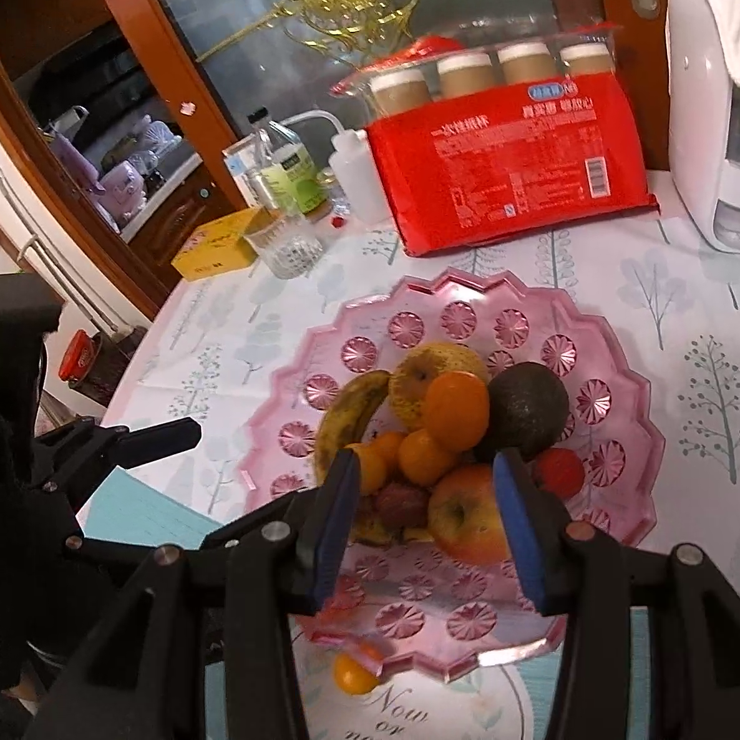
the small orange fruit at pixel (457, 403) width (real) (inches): 1.5
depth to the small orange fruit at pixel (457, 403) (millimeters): 202
